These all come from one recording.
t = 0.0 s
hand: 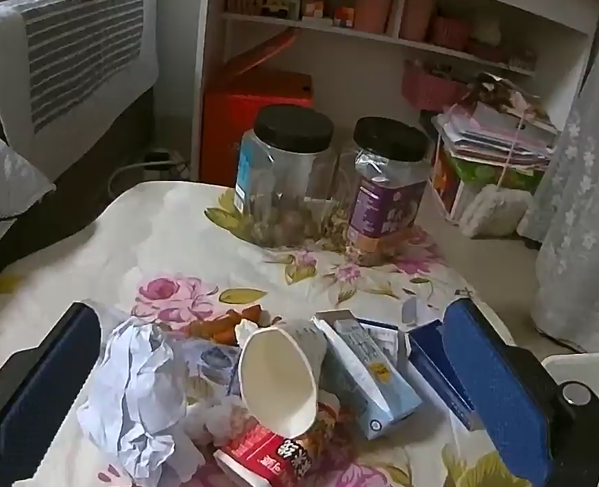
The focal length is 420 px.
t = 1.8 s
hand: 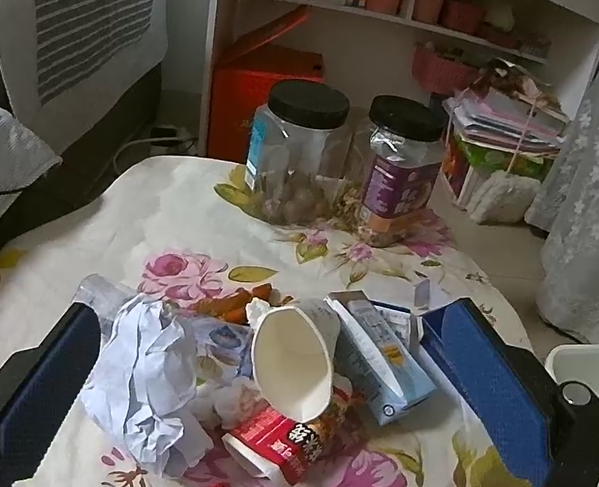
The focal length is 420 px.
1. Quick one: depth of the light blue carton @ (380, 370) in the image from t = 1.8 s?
That's 31.8 cm.
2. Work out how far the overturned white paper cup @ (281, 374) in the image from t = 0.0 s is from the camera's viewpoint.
Its depth is about 28.5 cm.
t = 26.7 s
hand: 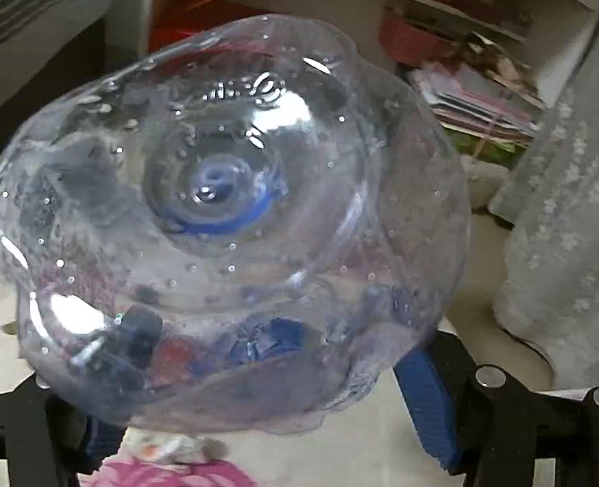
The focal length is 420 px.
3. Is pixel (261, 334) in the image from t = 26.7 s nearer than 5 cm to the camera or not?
No
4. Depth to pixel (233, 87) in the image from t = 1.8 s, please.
I'd say 93.7 cm.
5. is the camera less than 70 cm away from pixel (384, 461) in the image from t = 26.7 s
Yes
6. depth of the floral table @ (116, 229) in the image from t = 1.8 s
It's about 46.4 cm away.
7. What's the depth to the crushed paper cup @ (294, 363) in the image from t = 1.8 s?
27.9 cm, roughly.
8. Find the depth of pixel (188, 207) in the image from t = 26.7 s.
7.6 cm or so.
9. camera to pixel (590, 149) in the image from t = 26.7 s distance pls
Maybe 66.3 cm.
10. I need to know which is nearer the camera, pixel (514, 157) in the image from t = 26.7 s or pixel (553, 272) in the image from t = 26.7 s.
Pixel (553, 272) in the image from t = 26.7 s, by the look of it.
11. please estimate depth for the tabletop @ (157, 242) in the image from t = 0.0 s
Roughly 50.2 cm.
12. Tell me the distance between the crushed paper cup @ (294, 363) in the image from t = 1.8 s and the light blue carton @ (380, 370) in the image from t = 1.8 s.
Around 7.9 cm, point to point.
